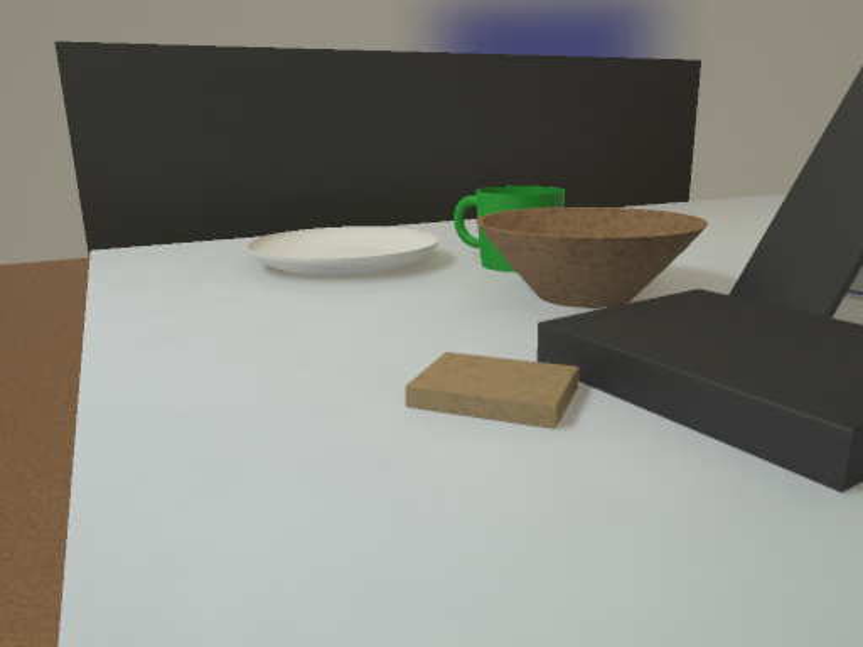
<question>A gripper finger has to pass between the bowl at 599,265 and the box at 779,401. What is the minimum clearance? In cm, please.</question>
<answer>3 cm.</answer>
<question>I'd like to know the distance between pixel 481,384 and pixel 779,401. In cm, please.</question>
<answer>13 cm.</answer>
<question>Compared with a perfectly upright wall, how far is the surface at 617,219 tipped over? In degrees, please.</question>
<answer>37 deg.</answer>
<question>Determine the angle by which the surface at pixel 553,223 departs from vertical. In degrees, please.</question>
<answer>38 deg.</answer>
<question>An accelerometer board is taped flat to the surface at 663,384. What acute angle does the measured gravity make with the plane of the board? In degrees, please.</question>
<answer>0 deg.</answer>
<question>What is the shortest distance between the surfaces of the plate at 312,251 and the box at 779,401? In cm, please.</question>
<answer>24 cm.</answer>
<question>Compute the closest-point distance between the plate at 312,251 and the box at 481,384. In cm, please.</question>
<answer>23 cm.</answer>
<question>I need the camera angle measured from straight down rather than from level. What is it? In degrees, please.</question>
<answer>74 deg.</answer>
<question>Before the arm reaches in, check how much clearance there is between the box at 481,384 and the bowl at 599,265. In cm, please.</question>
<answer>12 cm.</answer>
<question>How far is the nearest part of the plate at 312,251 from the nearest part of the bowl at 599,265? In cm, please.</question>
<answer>8 cm.</answer>
